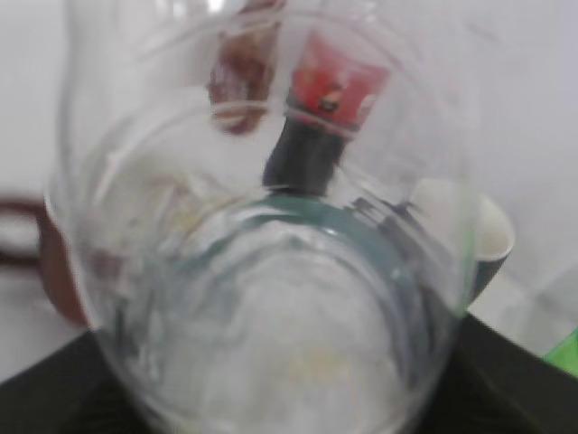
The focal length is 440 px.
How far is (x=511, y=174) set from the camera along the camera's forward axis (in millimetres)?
380

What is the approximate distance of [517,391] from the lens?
6.4cm

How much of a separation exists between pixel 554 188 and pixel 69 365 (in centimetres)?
39.0

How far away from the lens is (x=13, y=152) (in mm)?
316

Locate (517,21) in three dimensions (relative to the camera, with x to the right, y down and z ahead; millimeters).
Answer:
(168, -133, 331)

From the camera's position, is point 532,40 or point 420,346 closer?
point 420,346

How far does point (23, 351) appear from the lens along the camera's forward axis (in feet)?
0.751

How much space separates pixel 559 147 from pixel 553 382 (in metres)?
0.335

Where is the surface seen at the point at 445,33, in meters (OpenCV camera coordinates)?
(0.127, -0.137, 0.367)

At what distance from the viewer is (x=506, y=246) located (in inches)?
11.34

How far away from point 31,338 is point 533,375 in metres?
0.244

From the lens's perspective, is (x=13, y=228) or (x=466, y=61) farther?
(x=466, y=61)

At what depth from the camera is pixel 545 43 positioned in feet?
1.065

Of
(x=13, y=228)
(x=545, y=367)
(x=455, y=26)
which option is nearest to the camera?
(x=545, y=367)

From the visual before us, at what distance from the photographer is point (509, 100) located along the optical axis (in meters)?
0.357

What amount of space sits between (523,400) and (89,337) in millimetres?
71

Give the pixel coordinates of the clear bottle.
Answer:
(270, 262)

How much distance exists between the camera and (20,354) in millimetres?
228
